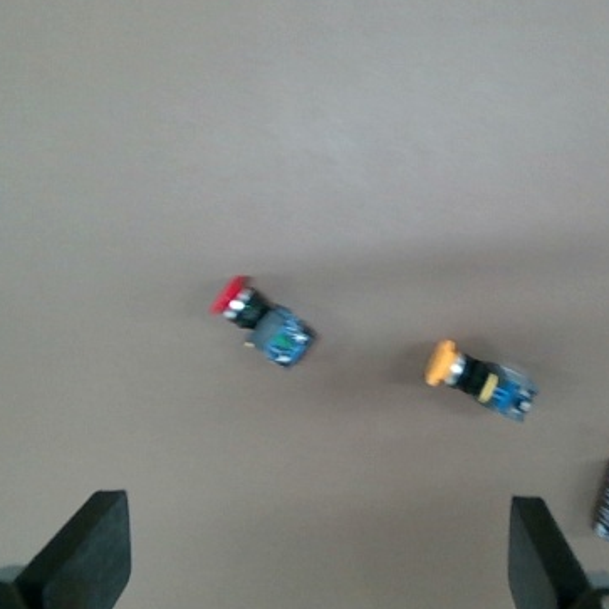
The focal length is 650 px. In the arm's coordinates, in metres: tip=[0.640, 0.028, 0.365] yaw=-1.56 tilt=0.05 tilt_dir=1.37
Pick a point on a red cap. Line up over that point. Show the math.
Red cap: at (239, 282)
Going straight down, the gripper lands at: (372, 302)
Offset right in the image ~ -0.105 m
Offset up in the image ~ 0.018 m
Image right, in the arm's axes = (cos(yaw), sin(yaw)) = (cos(-1.56), sin(-1.56)) = (0.011, -1.000)
Image up, in the arm's axes = (-sin(yaw), cos(yaw)) = (1.000, 0.011)
Move = offset right * image right + offset up * image up = -0.105 * (0.011, -1.000) + 0.018 * (1.000, 0.011) = (0.017, 0.105) m
Target = tip + move = (0.640, 0.028) + (0.017, 0.105) = (0.657, 0.133) m
Distance to move = sqrt(0.017**2 + 0.105**2) = 0.106 m
Lined up already (within 0.02 m)? 0.106 >= 0.02, so no
